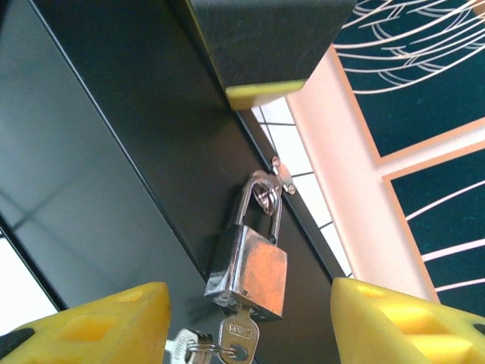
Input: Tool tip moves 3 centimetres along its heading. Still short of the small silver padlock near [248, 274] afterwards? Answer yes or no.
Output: no
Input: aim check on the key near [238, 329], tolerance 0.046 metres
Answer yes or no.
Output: yes
